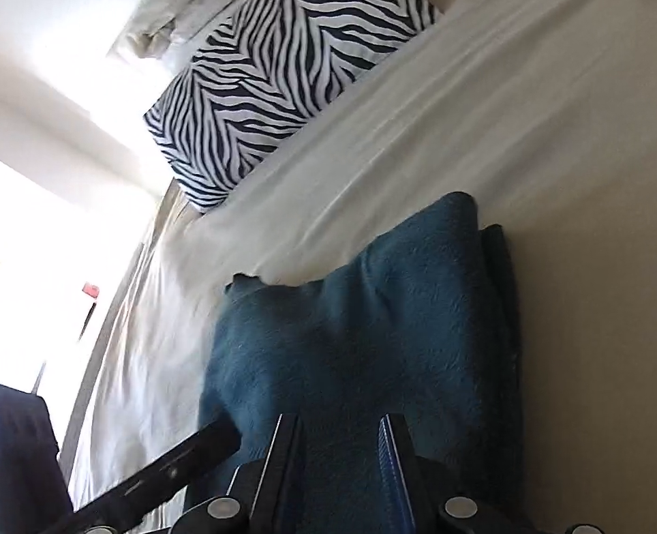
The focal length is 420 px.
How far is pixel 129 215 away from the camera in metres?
2.476

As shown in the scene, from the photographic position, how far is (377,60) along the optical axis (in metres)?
0.615

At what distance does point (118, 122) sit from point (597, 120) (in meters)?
2.451

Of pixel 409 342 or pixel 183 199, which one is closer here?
pixel 409 342

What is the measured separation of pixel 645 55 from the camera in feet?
0.665

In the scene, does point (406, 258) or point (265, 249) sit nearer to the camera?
point (406, 258)

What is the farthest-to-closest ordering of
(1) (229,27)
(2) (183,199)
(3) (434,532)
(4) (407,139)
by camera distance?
(2) (183,199)
(1) (229,27)
(4) (407,139)
(3) (434,532)

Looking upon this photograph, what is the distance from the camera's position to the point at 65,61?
68.60 inches

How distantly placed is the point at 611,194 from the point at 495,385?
128 millimetres

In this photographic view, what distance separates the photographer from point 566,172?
0.221 meters

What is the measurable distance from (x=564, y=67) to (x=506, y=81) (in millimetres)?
54

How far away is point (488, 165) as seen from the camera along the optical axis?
275mm

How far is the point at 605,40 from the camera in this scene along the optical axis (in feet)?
0.774

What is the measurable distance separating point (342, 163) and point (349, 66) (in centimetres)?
27.6

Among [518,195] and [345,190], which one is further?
[345,190]

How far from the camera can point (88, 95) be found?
76.39 inches

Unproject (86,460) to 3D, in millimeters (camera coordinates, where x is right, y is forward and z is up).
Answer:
(-495, 682, -372)

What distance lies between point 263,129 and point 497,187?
582mm

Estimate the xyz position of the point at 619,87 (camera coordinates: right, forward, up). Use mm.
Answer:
(188, 212, 126)

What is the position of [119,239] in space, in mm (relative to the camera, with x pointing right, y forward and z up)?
(-1328, 2455, 205)

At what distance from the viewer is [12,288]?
8.260ft

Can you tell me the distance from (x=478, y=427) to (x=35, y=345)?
11.372 ft

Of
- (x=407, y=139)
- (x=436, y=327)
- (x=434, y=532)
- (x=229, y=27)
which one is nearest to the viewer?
(x=434, y=532)
